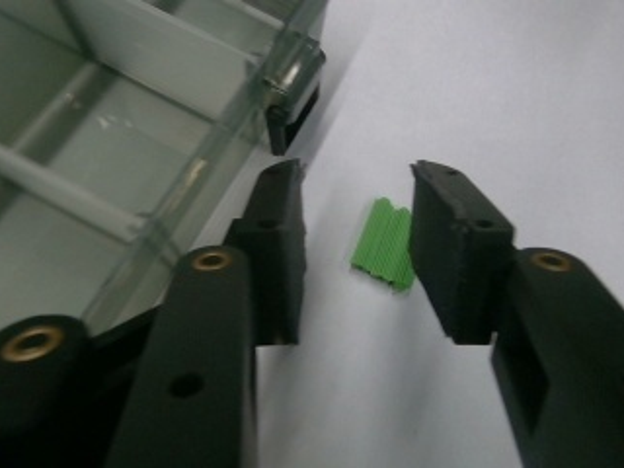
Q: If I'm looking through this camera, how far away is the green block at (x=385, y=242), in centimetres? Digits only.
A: 13
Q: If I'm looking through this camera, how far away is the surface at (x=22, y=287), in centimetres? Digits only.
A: 12
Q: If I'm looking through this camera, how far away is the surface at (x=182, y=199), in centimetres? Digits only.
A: 10
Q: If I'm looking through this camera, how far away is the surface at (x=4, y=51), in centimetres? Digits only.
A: 12
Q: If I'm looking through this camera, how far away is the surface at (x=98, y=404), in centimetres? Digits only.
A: 6
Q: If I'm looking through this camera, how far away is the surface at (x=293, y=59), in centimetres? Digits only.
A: 12
